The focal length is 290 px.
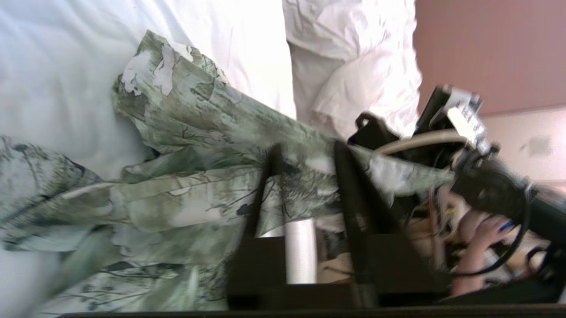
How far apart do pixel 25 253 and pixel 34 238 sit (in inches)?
0.58

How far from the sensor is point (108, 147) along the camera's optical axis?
12.78 inches

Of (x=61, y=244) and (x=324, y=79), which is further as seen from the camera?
(x=324, y=79)

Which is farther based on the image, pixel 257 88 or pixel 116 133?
pixel 257 88

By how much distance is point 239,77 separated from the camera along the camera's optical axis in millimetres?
517

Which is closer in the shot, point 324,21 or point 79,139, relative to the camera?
point 79,139

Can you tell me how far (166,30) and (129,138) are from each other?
0.534ft

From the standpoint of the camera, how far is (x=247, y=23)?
0.54 metres

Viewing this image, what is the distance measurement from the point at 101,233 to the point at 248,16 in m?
0.45

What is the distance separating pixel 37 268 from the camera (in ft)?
0.86

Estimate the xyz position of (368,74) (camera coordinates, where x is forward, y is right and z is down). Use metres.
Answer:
(1.019, 0.308, -0.317)

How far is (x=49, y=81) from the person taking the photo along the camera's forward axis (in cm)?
28.5

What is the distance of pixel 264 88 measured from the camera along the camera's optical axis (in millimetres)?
575

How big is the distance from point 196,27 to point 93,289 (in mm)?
376

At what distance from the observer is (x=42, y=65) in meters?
0.28

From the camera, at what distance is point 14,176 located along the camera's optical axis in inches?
9.85

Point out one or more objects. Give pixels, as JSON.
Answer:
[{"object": "shirt", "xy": [176, 132]}]

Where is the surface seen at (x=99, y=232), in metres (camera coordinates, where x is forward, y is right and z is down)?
(0.291, -0.187, 0.071)
